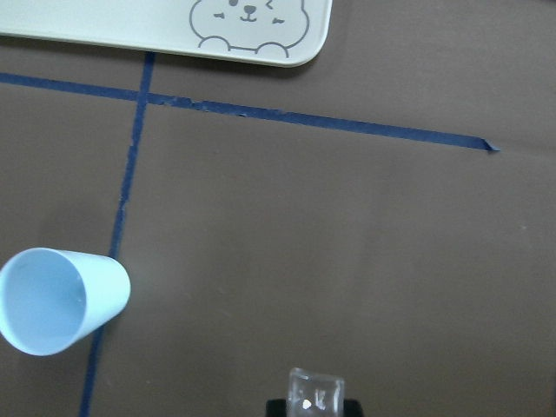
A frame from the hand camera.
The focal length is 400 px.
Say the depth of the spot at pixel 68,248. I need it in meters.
0.381 m.

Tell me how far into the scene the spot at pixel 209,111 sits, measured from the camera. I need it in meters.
0.373 m.

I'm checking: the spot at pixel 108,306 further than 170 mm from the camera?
Yep.

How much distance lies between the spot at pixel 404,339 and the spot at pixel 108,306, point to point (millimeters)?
245 mm.

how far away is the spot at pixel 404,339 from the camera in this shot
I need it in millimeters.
338 mm.

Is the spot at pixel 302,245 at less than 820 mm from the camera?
Yep.

